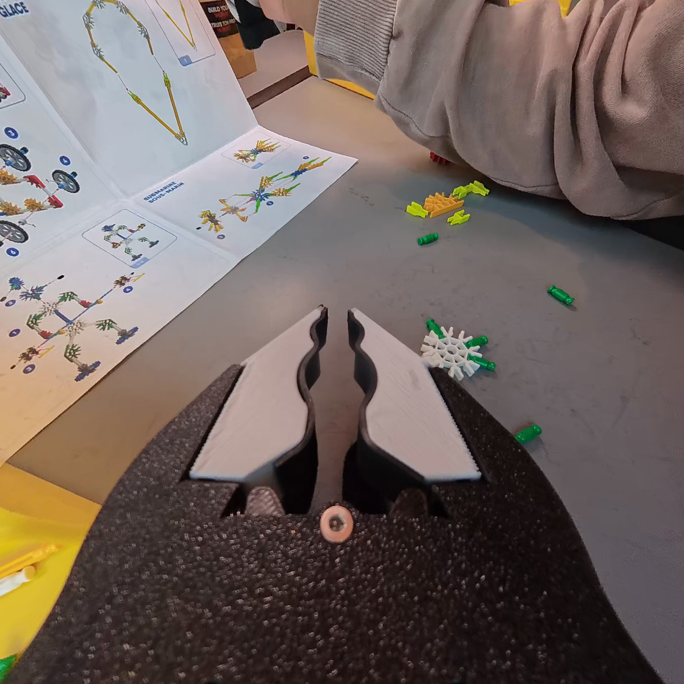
1. Depth of the grey sleeve at <537, 103> from the viewer? (in meters)
0.218 m
2. camera distance: the white snowflake connector at <449, 351> less than the spot at pixel <156, 470>? Return a boolean.
false
3. From this vantage point, how far off is the spot at pixel <438, 182>? (in meters)
0.299 m
